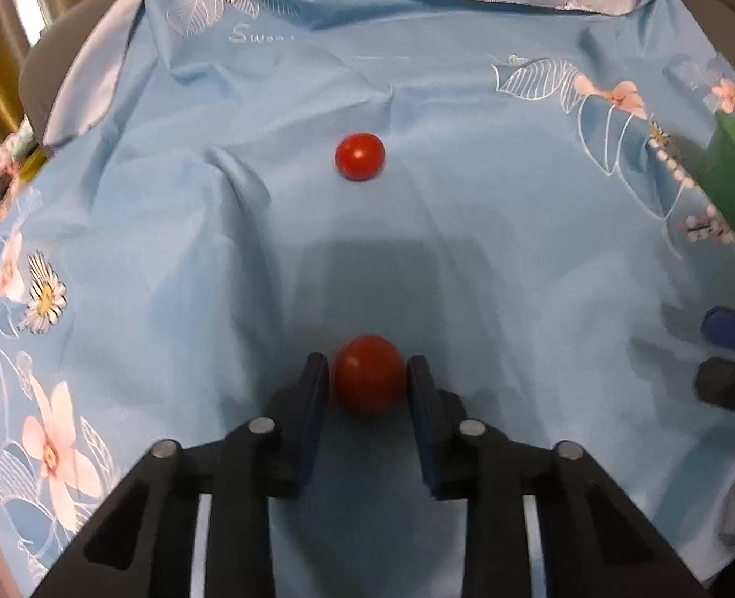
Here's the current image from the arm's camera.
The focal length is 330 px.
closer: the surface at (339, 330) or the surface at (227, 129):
the surface at (339, 330)
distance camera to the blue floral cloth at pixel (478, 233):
15.5 cm
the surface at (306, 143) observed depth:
17.0 cm
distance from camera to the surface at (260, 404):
9.7 cm
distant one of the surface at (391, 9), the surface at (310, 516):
the surface at (391, 9)
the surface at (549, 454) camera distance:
6.8 cm
